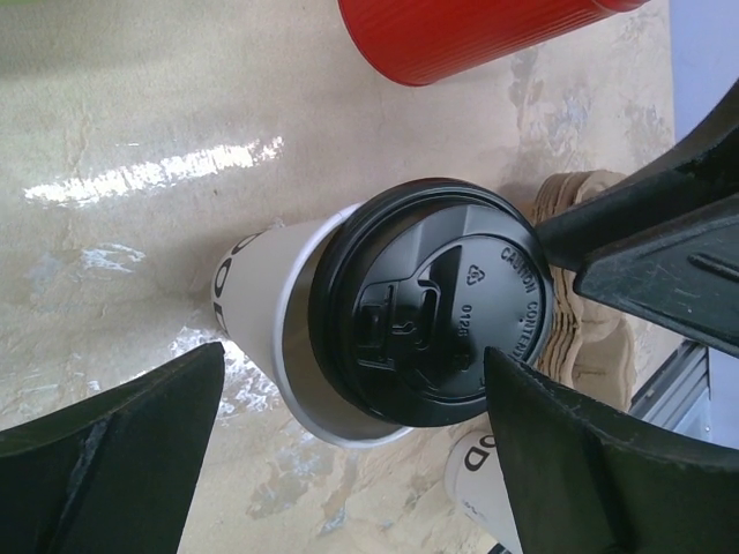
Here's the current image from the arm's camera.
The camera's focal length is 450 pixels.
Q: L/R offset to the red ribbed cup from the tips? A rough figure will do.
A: Right by 0.03 m
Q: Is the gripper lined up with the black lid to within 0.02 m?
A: No
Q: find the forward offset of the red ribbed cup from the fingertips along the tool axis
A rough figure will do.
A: About 0.18 m
